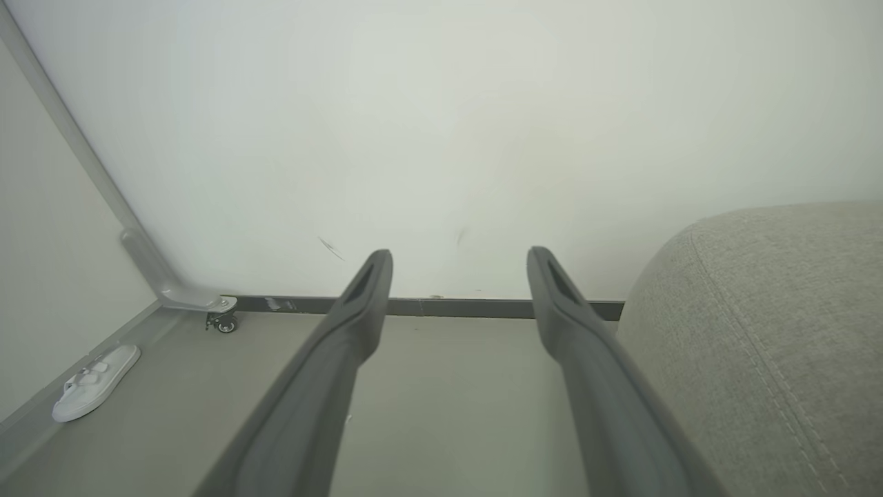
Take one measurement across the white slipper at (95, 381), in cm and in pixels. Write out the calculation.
True span ≈ 7.1 cm
Opposite edges: (84, 368), (107, 397)
Span in the image = √((107 − 84)² + (397 − 368)²) = 37 px
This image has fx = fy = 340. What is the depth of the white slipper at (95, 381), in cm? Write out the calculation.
Depth = focal length × true span ÷ span in the image = 340 × 7.1 ÷ 37 = 65.2 cm
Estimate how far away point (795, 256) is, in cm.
20.4
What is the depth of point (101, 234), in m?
0.640
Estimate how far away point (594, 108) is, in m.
0.418
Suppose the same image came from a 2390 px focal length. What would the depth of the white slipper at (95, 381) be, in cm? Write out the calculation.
Depth = focal length × true span ÷ span in the image = 2390 × 7.1 ÷ 37 = 458.6 cm
